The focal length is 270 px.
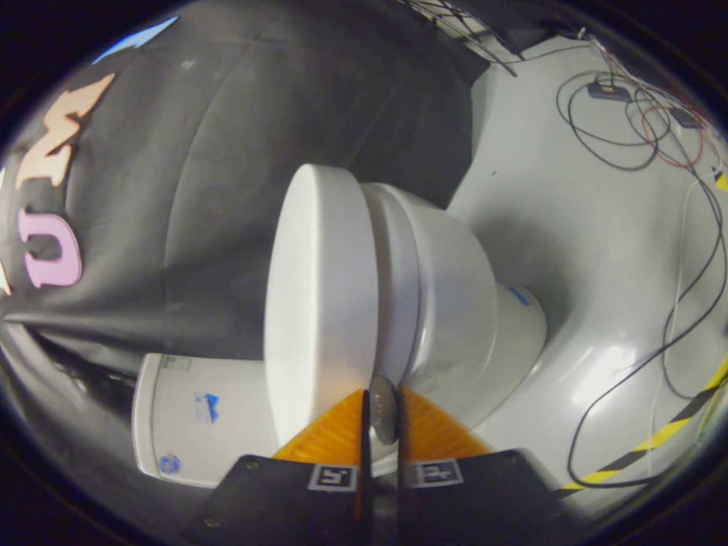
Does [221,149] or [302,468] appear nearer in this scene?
[302,468]

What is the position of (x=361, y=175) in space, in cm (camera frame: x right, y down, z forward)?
(-0.7, -26.5, 59.9)

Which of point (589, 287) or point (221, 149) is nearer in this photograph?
point (589, 287)

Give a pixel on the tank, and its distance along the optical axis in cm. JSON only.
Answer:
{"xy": [199, 420], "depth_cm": 34.2}

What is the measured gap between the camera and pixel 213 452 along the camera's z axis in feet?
0.96

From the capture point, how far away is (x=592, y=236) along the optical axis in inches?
11.04

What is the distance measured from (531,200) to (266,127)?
21.86 inches

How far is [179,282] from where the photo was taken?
2.009ft

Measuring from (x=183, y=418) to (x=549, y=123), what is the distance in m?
0.96

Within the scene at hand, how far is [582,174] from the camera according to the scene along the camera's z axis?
305 mm

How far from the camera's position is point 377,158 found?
1.920 ft

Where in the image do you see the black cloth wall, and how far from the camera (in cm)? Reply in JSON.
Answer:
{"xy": [217, 171], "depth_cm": 49.6}

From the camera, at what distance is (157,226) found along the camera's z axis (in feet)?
1.67

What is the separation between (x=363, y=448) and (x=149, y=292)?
31.48 inches

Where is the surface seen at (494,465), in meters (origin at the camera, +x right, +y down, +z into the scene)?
(0.040, 0.069, 0.056)

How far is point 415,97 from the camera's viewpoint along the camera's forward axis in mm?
509

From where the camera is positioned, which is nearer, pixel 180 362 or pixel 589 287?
pixel 589 287

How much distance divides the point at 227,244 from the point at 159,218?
0.667 feet

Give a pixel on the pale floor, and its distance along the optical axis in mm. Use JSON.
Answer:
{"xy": [585, 254], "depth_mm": 286}

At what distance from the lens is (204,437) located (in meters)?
0.31

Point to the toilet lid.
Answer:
(318,300)
